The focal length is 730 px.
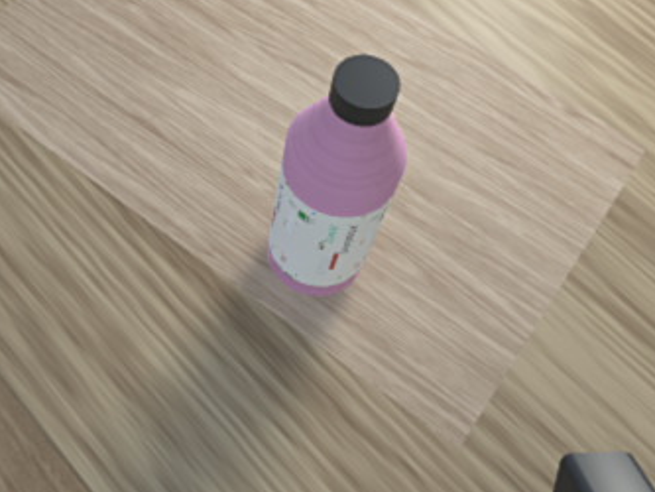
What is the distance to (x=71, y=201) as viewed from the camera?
45.6 cm

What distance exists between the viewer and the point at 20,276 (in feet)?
1.402

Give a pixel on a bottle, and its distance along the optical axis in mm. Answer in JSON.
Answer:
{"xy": [337, 180], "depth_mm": 346}

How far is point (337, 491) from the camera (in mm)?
399

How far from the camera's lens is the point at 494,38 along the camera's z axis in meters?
0.577

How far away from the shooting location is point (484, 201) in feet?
1.654

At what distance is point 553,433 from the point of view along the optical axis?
435 mm

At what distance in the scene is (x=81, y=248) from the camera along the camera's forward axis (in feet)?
1.450
